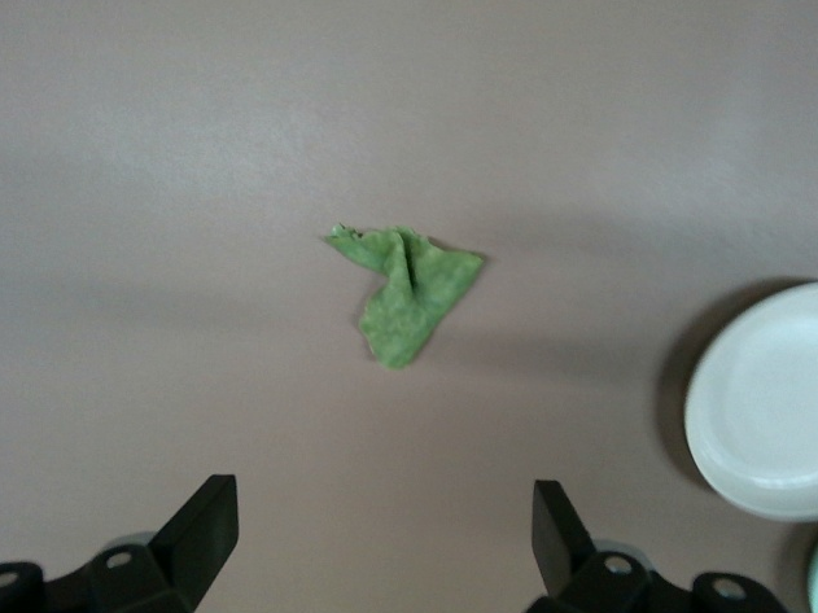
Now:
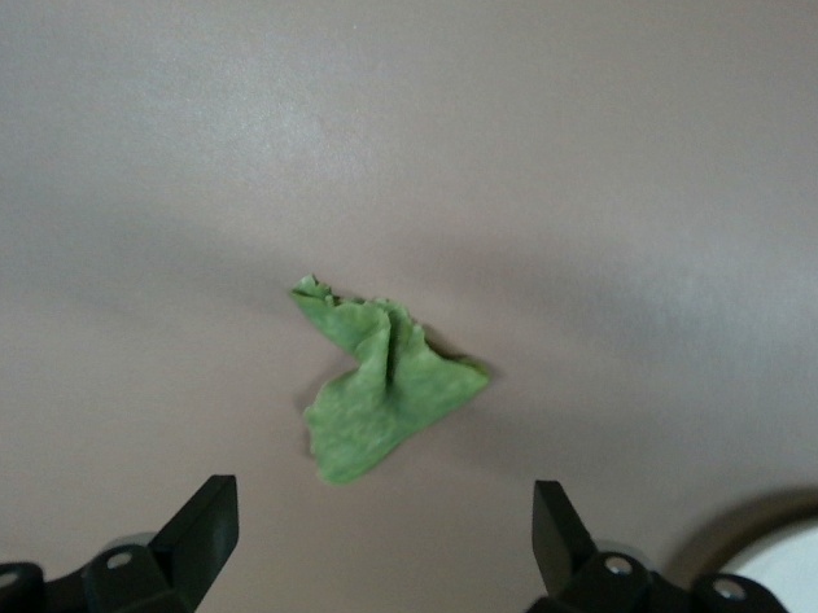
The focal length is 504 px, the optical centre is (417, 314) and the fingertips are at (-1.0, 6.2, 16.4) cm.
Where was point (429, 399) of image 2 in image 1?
[444, 286]
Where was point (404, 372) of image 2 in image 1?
[421, 269]
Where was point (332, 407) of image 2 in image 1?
[377, 312]
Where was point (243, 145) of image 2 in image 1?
[268, 144]
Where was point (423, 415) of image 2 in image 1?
[444, 300]
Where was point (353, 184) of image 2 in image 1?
[352, 150]
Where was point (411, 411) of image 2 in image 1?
[434, 299]
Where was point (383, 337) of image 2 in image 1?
[400, 250]
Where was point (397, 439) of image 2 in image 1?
[431, 325]
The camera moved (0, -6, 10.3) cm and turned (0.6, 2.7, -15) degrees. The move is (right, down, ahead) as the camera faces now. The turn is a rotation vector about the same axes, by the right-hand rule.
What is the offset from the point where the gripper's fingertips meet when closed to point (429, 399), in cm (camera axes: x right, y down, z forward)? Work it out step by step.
In image 1: (444, 286)
Lens distortion: small
Without the rotation = (444, 286) rotated by (-0.6, -2.7, 15) degrees = (426, 296)
Parallax in y = 296 - 399 = -103 px
Pixels from centre = 296 - 314 = -18 px
Depth = (focal length * move down - pixels from centre * move ahead) / parallax = (504 * (-6) - (-18) * 10.3) / (-103) = (-3024 - (-185.4)) / (-103) = -2838.6 / (-103) = 27.6 cm
Right of the camera = (x - centre x) * depth / focal length = (429 - 417) * 27.6 / 504 = 0.7 cm
Down from the camera = (y - centre y) * depth / focal length = (399 - 314) * 27.6 / 504 = 4.7 cm
Offset = (right, down, depth) - fingertips = (0.7, 4.7, 27.6) - (-1.0, 6.2, 16.4) = (1.7, -1.5, 11.2) cm
Would closing now pinch that exact spot? no
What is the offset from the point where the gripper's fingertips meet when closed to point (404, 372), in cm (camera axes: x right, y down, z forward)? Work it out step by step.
In image 1: (421, 269)
Lens distortion: small
Without the rotation = (421, 269) rotated by (-0.6, -2.7, 15) degrees = (408, 274)
Parallax in y = 274 - 372 = -98 px
Pixels from centre = 274 - 314 = -40 px
Depth = (focal length * move down - pixels from centre * move ahead) / parallax = (504 * (-6) - (-40) * 10.3) / (-98) = (-3024 - (-412)) / (-98) = -2612 / (-98) = 26.7 cm
Right of the camera = (x - centre x) * depth / focal length = (404 - 417) * 26.7 / 504 = -0.7 cm
Down from the camera = (y - centre y) * depth / focal length = (372 - 314) * 26.7 / 504 = 3.1 cm
Offset = (right, down, depth) - fingertips = (-0.7, 3.1, 26.7) - (-1.0, 6.2, 16.4) = (0.3, -3.1, 10.3) cm
Would closing now pinch that exact spot? no
